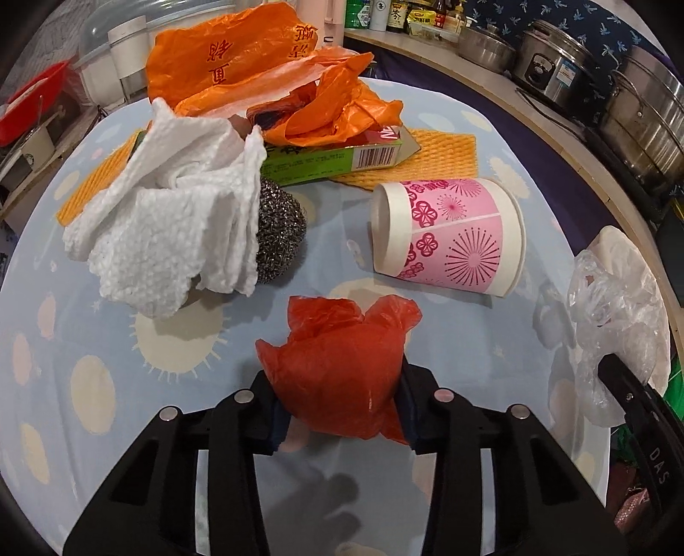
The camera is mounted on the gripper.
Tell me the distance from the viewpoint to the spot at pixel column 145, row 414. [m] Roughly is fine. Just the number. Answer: 0.10
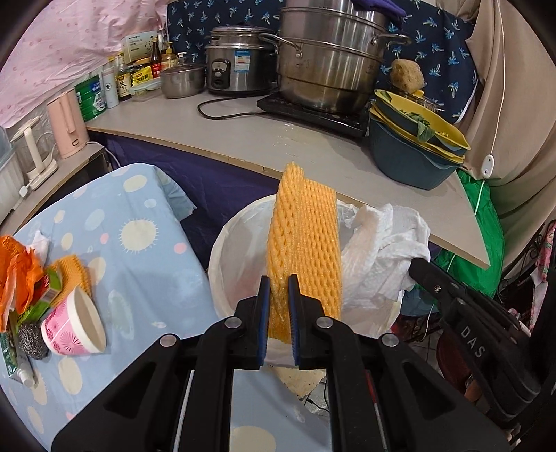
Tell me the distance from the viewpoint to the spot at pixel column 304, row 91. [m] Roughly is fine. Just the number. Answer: 0.43
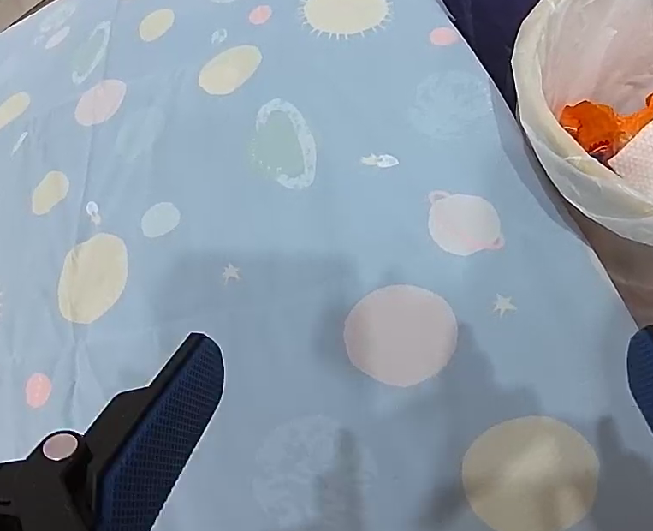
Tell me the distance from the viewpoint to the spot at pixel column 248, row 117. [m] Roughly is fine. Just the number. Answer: 0.31
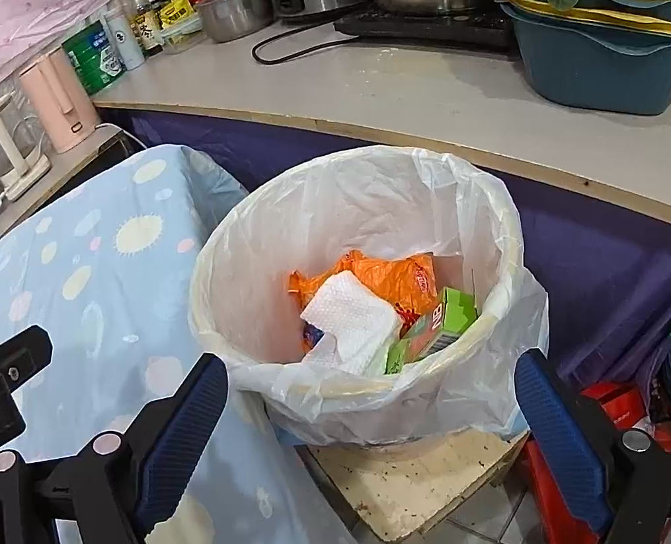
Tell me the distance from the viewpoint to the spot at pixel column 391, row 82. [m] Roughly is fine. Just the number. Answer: 0.44
